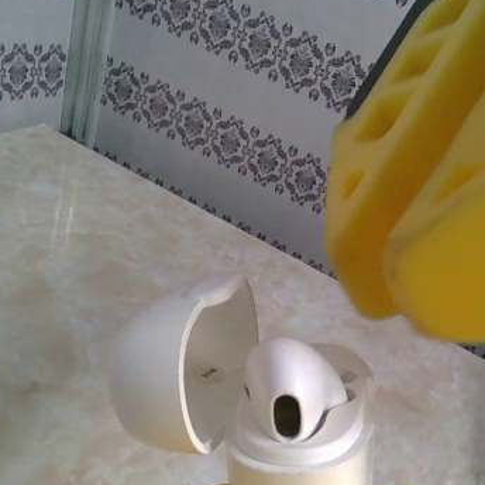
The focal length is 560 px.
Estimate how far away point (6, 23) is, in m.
0.655
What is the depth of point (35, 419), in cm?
38.5
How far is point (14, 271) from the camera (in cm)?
50.3
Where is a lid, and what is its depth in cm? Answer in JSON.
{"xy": [181, 355], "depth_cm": 7.2}
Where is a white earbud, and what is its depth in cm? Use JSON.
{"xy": [293, 387], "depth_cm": 7.2}
